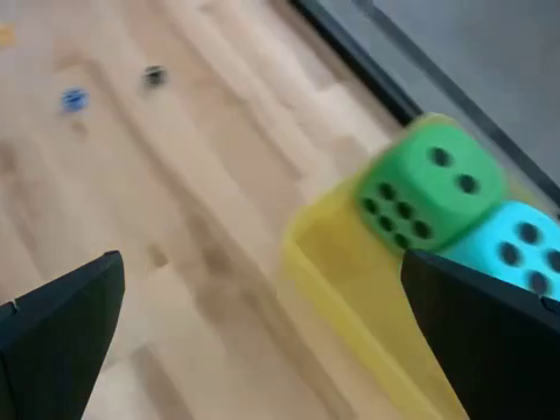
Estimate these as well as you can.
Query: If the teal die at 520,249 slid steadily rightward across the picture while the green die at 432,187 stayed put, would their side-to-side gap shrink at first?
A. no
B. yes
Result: A. no
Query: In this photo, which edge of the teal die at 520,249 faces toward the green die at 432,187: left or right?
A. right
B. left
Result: B. left
